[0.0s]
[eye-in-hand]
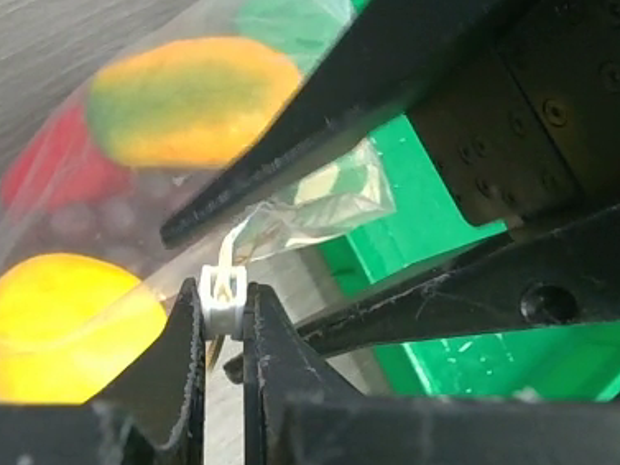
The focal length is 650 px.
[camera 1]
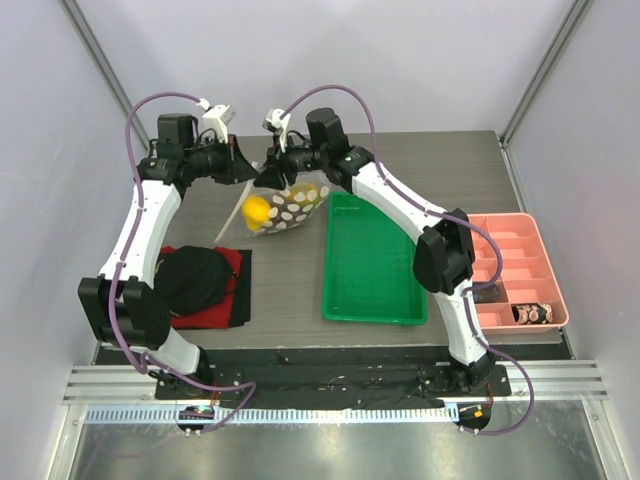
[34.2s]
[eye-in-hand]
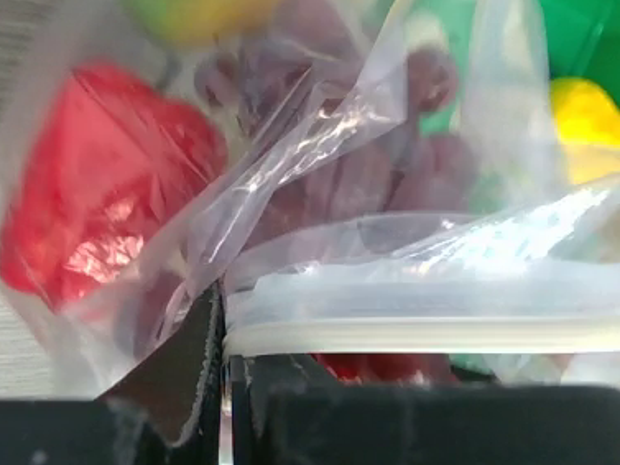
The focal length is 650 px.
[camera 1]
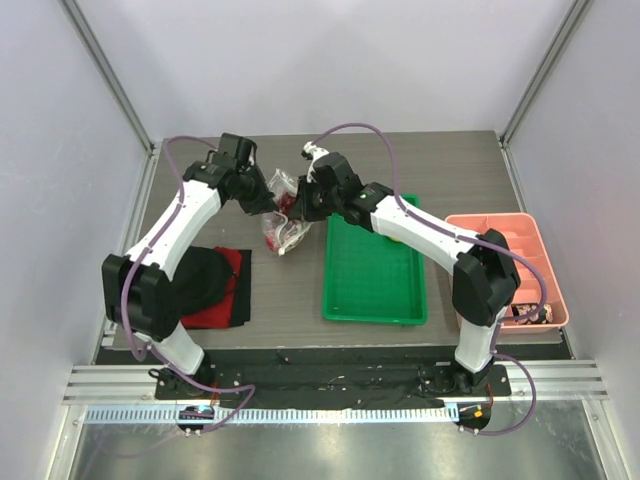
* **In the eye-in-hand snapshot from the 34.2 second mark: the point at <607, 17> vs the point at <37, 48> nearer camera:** the point at <37, 48>
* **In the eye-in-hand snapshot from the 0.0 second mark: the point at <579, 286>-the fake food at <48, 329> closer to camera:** the point at <579, 286>
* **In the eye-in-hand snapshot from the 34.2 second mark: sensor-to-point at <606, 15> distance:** 16.6 inches
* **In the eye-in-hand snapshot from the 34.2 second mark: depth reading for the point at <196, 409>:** 3.0 inches
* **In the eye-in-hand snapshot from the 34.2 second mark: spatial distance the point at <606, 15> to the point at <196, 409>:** 16.9 inches
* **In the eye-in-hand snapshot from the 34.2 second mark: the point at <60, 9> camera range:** 10.2 inches
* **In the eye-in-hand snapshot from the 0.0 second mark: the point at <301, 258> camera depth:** 17.9 inches
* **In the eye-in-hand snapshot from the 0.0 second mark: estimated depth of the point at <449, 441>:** 1.3 inches
